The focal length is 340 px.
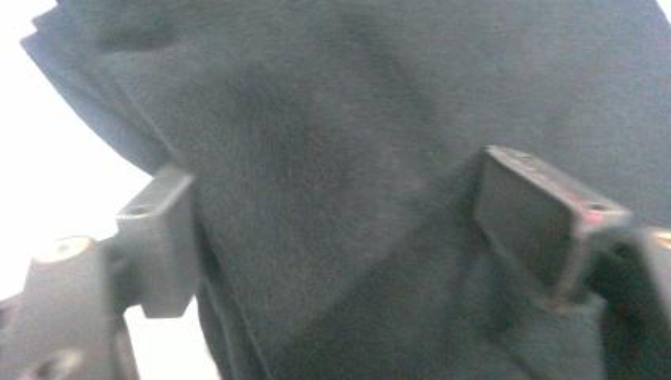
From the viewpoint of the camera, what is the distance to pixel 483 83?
0.360ft

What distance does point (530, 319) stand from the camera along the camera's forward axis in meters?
0.100

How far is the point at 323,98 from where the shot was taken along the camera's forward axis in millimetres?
99

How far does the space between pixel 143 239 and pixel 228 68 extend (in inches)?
2.09

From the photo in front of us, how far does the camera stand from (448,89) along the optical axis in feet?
0.345

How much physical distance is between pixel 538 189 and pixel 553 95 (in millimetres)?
56

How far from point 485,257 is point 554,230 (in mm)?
28

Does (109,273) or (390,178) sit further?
(390,178)

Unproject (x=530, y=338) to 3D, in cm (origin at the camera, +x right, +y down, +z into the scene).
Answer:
(5.8, 4.4, 10.0)

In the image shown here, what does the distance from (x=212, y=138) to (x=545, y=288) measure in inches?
3.54

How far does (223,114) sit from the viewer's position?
94mm

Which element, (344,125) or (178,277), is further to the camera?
(344,125)

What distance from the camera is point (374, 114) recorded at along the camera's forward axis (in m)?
0.100

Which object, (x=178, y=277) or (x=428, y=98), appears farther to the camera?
(x=428, y=98)

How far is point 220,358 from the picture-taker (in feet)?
0.309

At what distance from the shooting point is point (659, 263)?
0.061m

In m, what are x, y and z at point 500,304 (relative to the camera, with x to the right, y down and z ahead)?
(0.049, 0.034, 0.100)

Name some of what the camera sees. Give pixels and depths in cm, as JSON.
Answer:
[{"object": "cloth", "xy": [333, 119], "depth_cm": 9.8}]
